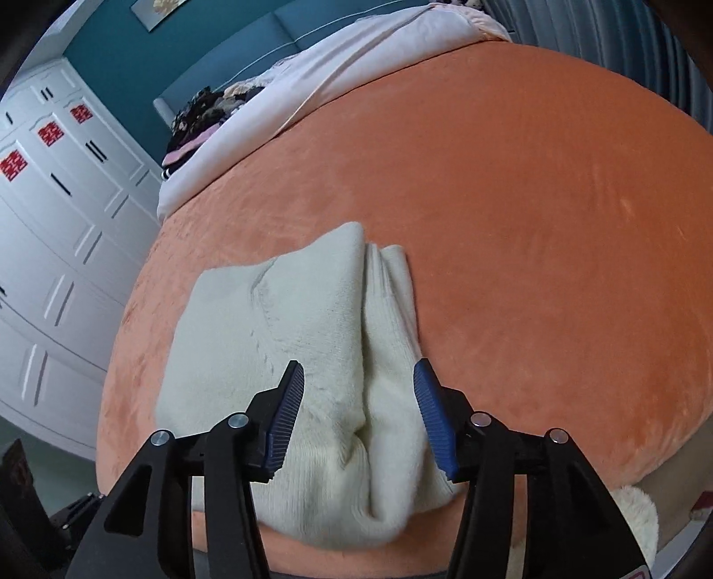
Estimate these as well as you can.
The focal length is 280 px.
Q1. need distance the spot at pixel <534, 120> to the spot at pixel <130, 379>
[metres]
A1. My estimate is 0.909 metres.

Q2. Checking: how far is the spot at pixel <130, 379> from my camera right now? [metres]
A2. The depth is 0.422 metres.

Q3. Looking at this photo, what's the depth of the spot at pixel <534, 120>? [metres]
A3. Estimated at 0.306 metres.

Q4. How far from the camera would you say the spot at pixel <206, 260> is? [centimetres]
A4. It's about 49.7 centimetres away.

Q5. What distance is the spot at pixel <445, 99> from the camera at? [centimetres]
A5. Approximately 45.8 centimetres.

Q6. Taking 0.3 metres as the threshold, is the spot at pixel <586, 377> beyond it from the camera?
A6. no

